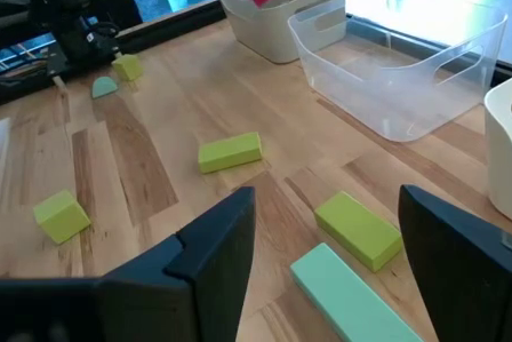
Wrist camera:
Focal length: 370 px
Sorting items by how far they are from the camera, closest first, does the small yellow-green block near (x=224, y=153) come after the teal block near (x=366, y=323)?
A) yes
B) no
A
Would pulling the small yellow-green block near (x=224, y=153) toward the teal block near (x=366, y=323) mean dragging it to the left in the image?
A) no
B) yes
A
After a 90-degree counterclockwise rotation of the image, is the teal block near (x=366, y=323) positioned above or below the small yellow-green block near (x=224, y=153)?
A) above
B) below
A
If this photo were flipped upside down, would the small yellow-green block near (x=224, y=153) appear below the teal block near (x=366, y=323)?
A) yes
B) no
A
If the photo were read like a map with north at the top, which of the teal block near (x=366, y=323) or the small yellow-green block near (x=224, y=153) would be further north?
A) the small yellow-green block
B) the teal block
A
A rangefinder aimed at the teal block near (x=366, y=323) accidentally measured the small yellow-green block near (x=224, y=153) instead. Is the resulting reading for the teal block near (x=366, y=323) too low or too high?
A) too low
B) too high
B
